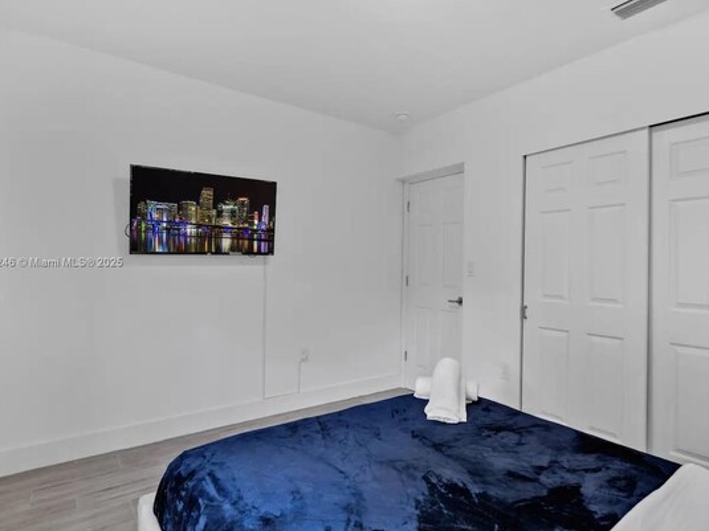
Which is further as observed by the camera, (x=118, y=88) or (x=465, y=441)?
(x=118, y=88)

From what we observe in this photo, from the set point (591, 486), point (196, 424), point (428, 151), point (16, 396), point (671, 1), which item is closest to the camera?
point (591, 486)

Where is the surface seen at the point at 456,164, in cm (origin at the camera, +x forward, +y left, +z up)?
(369, -89, 88)

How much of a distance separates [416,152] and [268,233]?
1.67m

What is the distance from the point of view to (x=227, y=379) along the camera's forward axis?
3407 mm

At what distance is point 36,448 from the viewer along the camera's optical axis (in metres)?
2.71

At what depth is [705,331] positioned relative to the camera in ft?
7.32

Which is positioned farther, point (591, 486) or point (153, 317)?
point (153, 317)

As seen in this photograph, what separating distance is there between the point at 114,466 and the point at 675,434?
332 centimetres

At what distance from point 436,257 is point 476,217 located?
0.71 m

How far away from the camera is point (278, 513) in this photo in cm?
127

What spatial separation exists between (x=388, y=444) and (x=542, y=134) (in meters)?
2.40

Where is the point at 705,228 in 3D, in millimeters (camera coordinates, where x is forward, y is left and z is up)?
(2234, -1912, 202)

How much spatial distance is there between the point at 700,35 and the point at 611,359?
6.21ft

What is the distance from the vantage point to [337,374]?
13.1 ft

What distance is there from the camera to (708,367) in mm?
2221

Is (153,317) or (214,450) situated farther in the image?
(153,317)

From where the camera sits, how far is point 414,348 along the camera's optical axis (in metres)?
4.31

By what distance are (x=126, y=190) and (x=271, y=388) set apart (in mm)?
1857

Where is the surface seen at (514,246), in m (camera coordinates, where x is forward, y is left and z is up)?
(3.18, -1.21, 0.14)

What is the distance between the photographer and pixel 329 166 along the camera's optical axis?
3.95 m

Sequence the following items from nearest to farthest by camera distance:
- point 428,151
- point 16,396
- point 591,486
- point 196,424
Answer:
point 591,486
point 16,396
point 196,424
point 428,151

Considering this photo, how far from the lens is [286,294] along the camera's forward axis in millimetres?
3705
